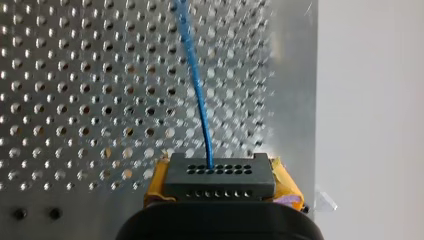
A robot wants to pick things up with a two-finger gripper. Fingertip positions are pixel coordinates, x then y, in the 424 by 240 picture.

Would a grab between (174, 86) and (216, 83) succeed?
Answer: Yes

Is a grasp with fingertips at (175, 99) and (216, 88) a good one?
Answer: Yes

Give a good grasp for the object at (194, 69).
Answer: [[180, 81], [208, 77]]

